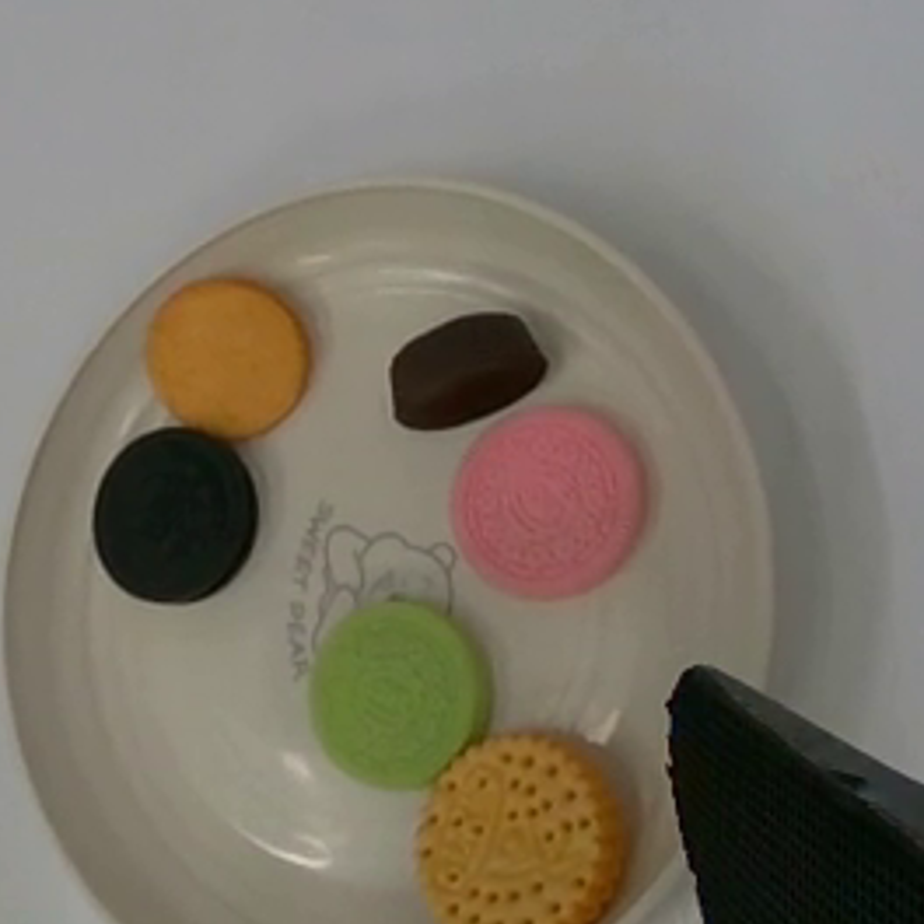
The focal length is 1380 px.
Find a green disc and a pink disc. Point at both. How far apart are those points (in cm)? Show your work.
Green disc: at (400, 691), depth ≈ 31.9 cm
Pink disc: at (547, 502), depth ≈ 31.2 cm
Offset across the image ≈ 5.5 cm
Depth offset = 31.9 - 31.2 = 0.7 cm
Straight-line distance = √(offset across the image² + depth offset²) = √(5.5² + 0.7²) = 5.5 cm
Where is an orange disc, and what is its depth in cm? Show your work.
Position in the image: (229, 351)
Edges: (170, 299), (286, 416)
Size in the image = √((286 - 170)² + (416 - 299)²) = 165 px
Physical size ≈ 4.3 cm
Distance from the camera = focal length × physical size / size in the image = 1380 × 4.3 / 165 = 36.0 cm
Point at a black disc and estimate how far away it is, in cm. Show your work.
Position in the image: (180, 516)
Edges: (175, 428), (175, 603)
Size in the image = 603 - 428 = 175 px
Physical size ≈ 4.5 cm
Distance from the camera = focal length × physical size / size in the image = 1380 × 4.5 / 175 = 35.5 cm
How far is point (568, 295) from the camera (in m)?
0.32
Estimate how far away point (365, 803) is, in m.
0.33
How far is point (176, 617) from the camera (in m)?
0.36
